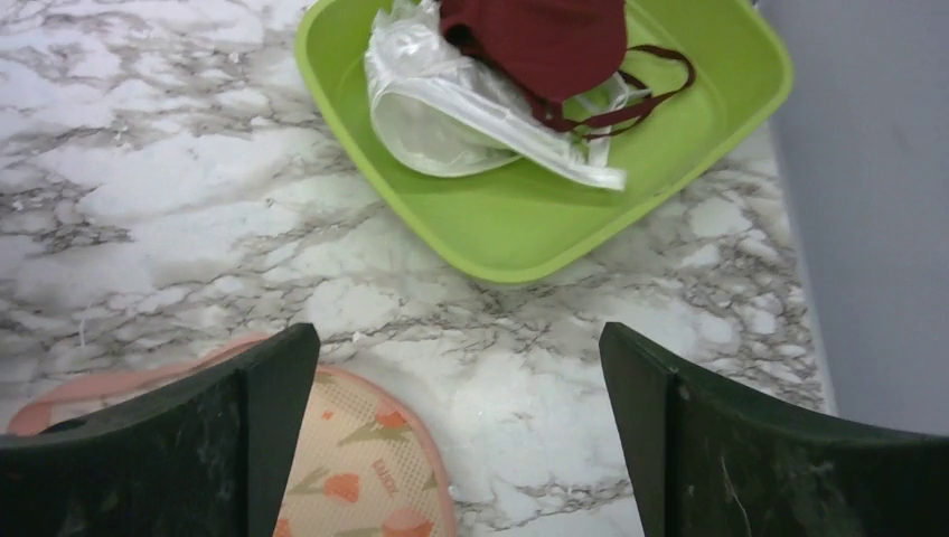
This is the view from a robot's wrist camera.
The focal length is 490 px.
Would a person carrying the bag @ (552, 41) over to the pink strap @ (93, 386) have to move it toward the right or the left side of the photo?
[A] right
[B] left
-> [B]
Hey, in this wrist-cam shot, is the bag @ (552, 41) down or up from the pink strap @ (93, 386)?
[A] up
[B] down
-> [A]
